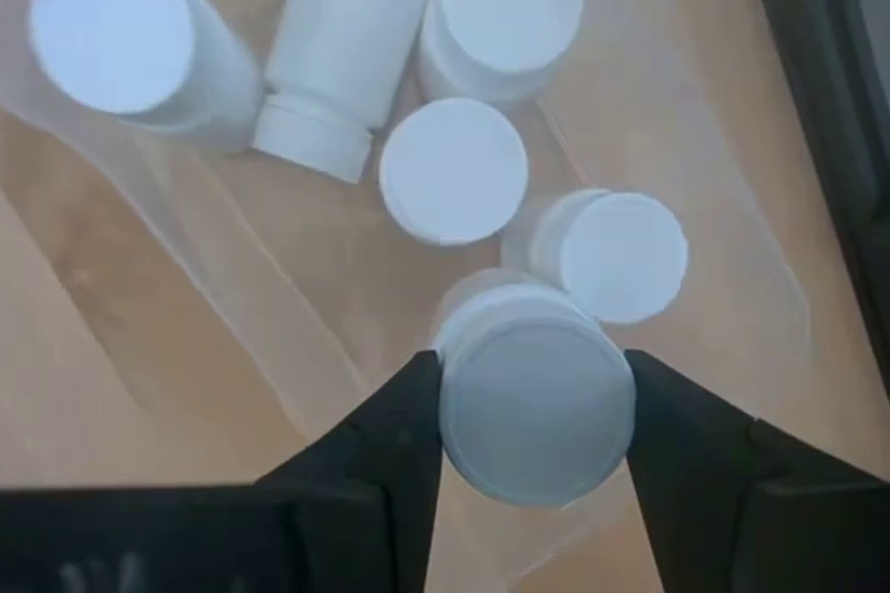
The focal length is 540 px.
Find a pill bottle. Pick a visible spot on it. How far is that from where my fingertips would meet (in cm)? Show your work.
Where the fingertips would meet: at (518, 388), depth ≈ 10.9 cm
Pill bottle: at (533, 404), depth ≈ 9.3 cm
Forward = object depth − fingertip depth = 9.3 − 10.9 = -1.6 cm
Right of the fingertips ≈ 0.1 cm
Down from the fingertips ≈ 0.0 cm
Total distance = √(forward² + right² + down²) = √((-1.6)² + 0.1² + 0.0²) = 1.6 cm
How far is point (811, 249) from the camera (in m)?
0.233
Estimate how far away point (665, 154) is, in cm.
21.8
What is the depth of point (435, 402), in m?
0.089
